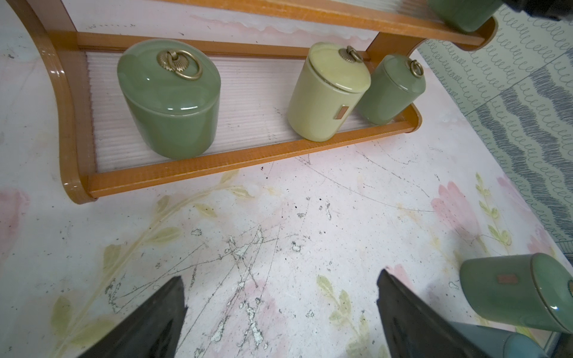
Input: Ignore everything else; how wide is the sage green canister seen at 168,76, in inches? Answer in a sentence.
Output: The sage green canister seen at 168,76 has a width of 2.9 inches.
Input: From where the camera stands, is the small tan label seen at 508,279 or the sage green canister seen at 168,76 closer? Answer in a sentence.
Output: Between the small tan label seen at 508,279 and the sage green canister seen at 168,76, the lens is nearest to the sage green canister.
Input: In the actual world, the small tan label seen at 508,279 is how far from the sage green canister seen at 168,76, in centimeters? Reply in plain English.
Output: Straight-line distance, the small tan label seen at 508,279 to the sage green canister seen at 168,76: 43.3 centimeters.
